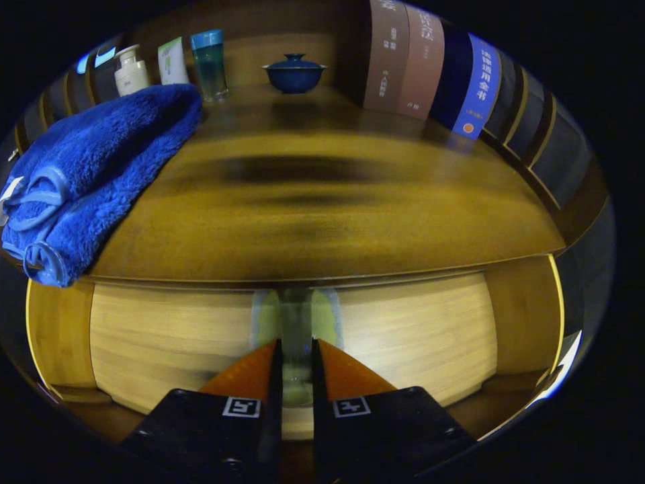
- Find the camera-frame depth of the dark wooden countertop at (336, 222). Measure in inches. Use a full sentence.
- The dark wooden countertop at (336, 222) has a depth from the camera of 3.7 in.
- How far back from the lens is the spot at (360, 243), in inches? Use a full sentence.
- From where the picture was taken, the spot at (360, 243) is about 3.4 in away.
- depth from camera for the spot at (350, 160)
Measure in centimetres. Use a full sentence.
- The camera is separated from the spot at (350, 160) by 12.0 cm.
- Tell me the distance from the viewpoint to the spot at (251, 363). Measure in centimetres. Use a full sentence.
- In camera coordinates, the spot at (251, 363) has a depth of 9.6 cm.
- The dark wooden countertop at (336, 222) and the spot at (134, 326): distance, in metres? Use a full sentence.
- As the crow flies, the dark wooden countertop at (336, 222) to the spot at (134, 326) is 0.226 m.
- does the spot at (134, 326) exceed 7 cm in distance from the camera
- Yes.
